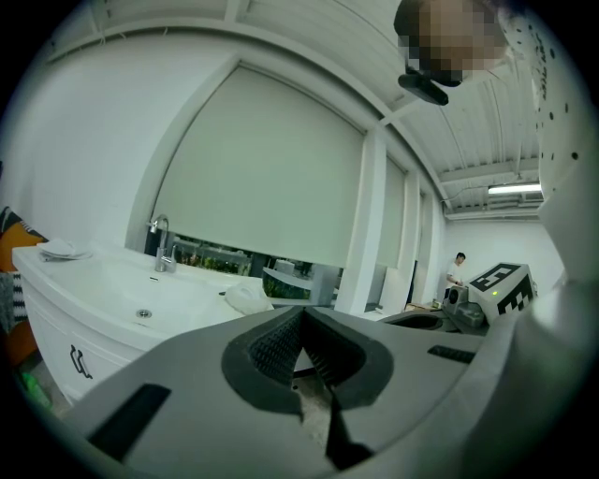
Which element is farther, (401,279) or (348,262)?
(401,279)

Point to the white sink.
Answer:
[141,291]

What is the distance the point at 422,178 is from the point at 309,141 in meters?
2.062

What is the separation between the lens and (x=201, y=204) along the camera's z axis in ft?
2.500

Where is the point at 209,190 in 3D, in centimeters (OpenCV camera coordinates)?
(-55.2, -29.6, 77.6)

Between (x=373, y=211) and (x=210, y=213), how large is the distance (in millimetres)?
1299

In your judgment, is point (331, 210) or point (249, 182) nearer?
point (249, 182)

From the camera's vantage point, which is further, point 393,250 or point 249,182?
point 393,250

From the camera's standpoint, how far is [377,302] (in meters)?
1.785

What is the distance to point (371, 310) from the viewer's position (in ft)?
5.202

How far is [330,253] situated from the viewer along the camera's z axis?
1172 mm

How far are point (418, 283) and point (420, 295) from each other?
8.26 inches

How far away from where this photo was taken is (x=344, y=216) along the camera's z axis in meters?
1.231

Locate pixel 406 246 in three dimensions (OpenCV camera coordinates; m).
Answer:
(1.479, 0.120, 1.647)

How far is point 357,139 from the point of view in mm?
1320

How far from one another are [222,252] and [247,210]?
69.4cm

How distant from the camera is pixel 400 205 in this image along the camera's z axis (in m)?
1.702

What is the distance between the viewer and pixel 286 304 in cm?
135.6
